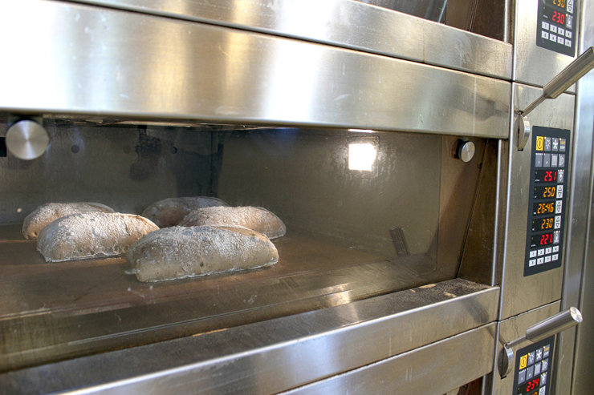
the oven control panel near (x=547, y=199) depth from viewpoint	87.1 cm.
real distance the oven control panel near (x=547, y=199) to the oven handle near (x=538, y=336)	24.4 cm.
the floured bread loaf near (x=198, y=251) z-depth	74.5 cm.
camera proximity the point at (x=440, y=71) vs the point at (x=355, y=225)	The point at (x=440, y=71).
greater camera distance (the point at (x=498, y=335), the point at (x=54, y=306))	The point at (x=498, y=335).
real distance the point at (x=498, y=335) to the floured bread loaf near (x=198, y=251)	52.2 cm.
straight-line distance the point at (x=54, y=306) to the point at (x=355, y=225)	45.7 cm.
